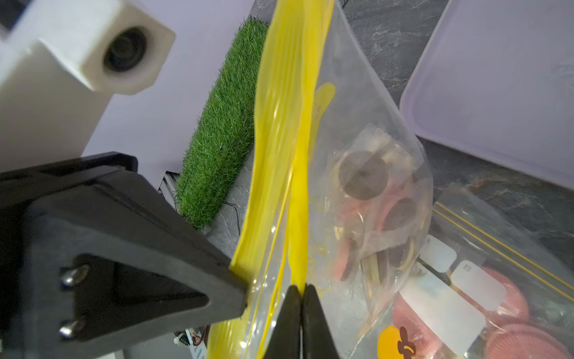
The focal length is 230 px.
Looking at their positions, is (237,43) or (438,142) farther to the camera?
(237,43)

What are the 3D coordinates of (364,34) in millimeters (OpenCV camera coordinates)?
(100, -172, 277)

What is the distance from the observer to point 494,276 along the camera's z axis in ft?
0.492

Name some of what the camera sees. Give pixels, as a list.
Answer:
- cookies (363, 179)

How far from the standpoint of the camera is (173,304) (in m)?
0.101

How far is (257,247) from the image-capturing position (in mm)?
102

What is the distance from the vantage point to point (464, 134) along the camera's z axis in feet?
0.611

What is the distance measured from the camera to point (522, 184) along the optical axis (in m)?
0.160

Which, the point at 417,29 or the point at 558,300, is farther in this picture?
the point at 417,29

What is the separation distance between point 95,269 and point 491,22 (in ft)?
1.037

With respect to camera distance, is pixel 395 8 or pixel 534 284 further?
pixel 395 8

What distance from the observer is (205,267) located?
0.327 feet

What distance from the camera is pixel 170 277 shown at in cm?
9.7

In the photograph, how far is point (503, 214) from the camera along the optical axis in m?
0.165

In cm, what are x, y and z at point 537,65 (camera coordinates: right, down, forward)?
(19.3, -8.2, 16.1)

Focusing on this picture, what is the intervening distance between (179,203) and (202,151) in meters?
0.093

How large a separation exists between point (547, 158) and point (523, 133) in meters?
0.022

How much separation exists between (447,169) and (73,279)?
0.815ft
